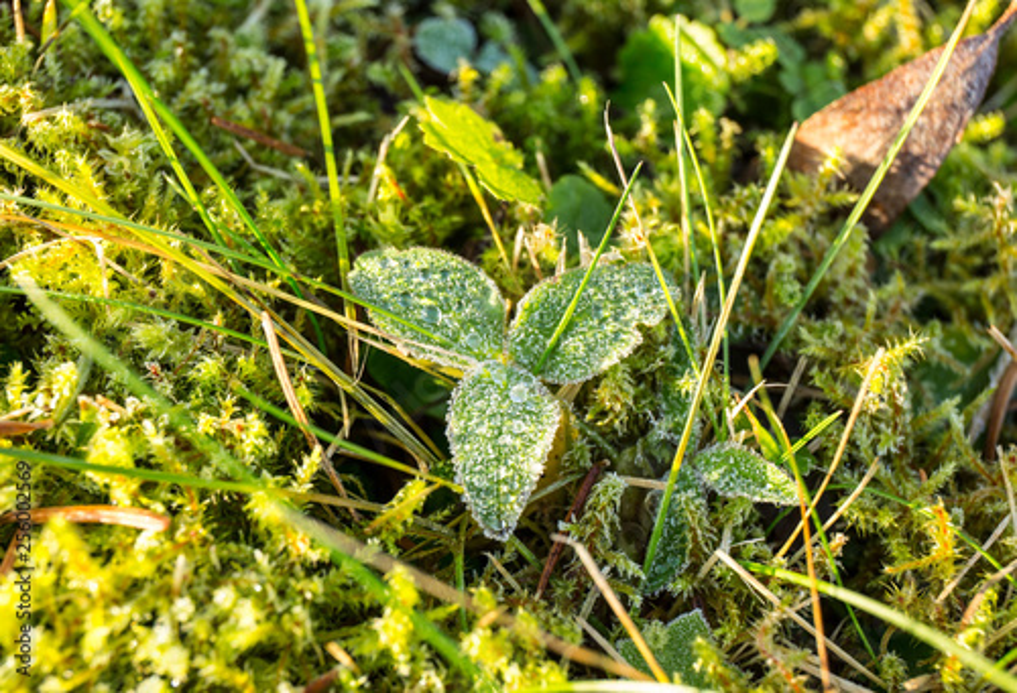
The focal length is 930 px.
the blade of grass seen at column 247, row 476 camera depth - 8.8 cm
